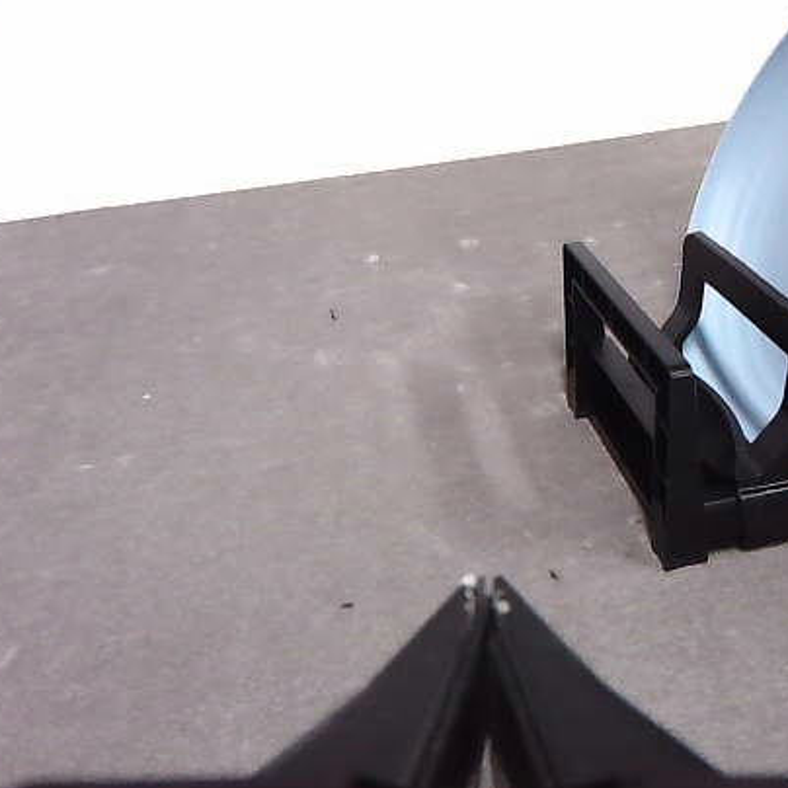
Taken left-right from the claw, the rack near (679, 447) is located 6.3 cm right.
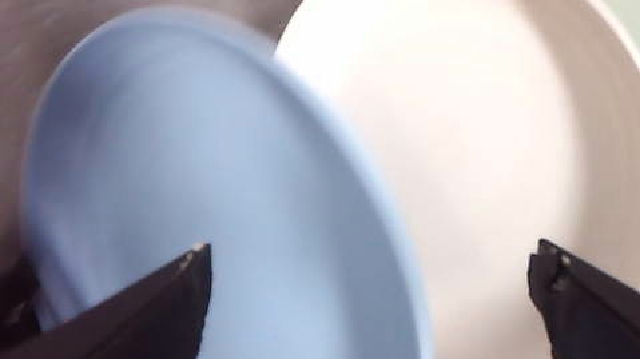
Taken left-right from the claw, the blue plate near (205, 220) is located 6.5 cm left.
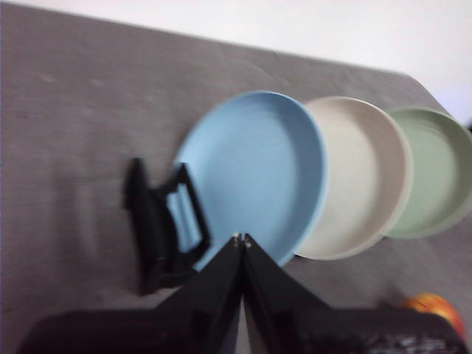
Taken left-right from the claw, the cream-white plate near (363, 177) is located 14.5 cm right.
